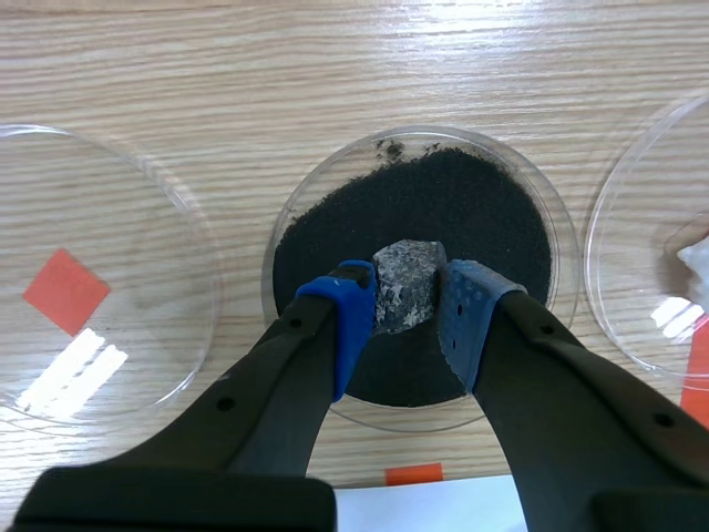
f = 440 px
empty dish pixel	(101, 278)
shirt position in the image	shirt not found
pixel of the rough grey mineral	(407, 286)
